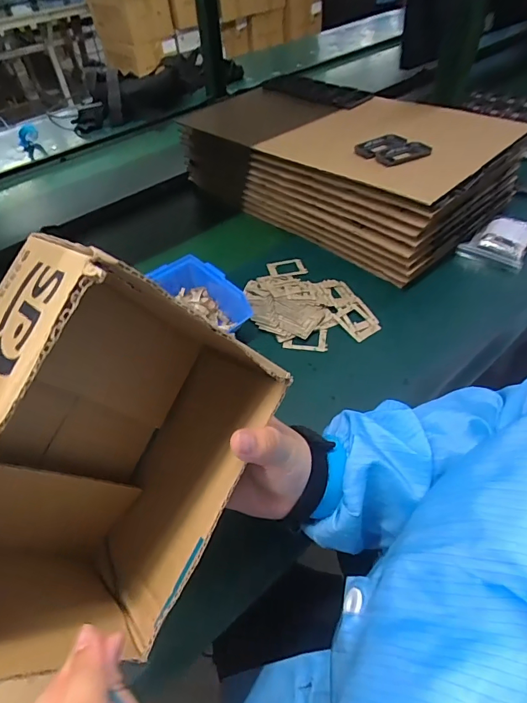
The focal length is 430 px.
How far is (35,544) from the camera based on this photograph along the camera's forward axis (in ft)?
0.968

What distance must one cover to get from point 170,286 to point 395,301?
1.012ft

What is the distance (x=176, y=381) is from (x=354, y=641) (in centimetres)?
20.6

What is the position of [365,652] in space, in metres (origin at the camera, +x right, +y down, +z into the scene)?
(0.059, 0.173, 0.247)

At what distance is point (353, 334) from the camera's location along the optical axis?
21.67 inches

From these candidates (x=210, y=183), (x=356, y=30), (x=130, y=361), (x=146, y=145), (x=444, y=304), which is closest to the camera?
(x=130, y=361)

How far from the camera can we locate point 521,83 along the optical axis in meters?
1.016

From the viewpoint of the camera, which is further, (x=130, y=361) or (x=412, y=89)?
(x=412, y=89)

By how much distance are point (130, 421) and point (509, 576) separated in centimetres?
24.8

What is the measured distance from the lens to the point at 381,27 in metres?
1.444

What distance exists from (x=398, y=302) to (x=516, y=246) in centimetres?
19.4

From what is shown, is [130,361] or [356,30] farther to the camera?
[356,30]

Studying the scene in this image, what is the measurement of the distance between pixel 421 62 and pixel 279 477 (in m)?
1.093

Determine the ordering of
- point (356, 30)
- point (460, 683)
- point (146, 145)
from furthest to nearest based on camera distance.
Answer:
1. point (356, 30)
2. point (146, 145)
3. point (460, 683)

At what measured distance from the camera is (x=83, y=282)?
17.1 centimetres

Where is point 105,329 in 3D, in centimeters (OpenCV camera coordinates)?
(-10.0, -1.4, 27.1)

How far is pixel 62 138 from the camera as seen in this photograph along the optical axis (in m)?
1.253

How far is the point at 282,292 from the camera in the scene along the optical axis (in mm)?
588

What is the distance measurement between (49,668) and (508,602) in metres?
0.232

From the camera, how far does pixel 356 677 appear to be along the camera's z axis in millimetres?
240

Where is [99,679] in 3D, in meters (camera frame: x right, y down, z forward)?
(-0.073, 0.147, 0.193)

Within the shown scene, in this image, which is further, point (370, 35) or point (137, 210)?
point (370, 35)

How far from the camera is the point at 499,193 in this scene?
649 millimetres
